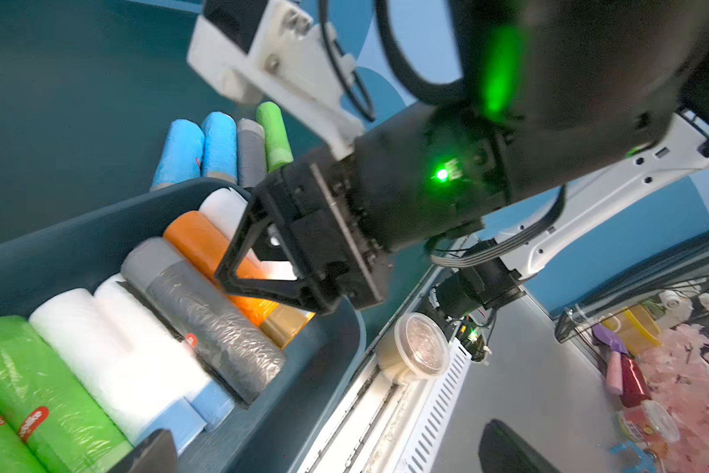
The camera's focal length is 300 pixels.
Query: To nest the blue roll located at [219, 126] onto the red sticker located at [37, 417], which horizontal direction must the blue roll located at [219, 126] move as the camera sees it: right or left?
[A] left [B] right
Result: [A] left
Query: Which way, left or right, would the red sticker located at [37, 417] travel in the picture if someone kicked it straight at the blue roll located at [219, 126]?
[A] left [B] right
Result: [B] right
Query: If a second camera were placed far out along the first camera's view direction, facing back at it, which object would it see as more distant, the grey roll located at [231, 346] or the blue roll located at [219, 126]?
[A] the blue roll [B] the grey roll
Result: [B] the grey roll
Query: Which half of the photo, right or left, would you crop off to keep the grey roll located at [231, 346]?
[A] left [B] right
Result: [B] right
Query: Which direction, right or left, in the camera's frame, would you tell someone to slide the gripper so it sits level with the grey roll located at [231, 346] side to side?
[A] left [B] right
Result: [A] left
